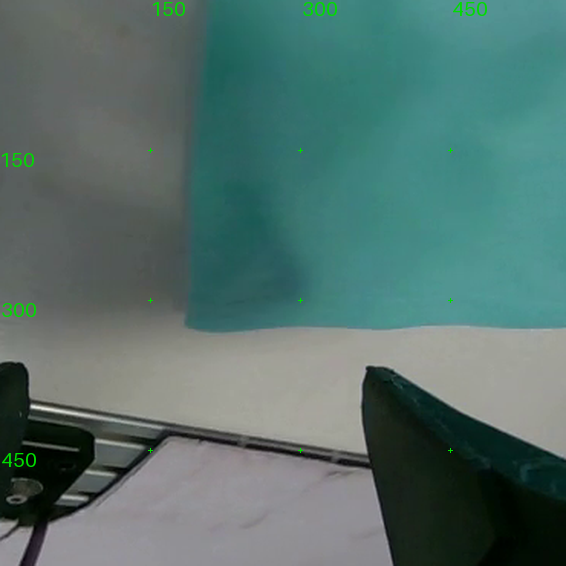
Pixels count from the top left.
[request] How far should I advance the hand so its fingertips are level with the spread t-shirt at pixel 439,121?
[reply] About 4.2 cm
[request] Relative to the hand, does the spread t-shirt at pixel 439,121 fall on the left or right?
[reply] Right
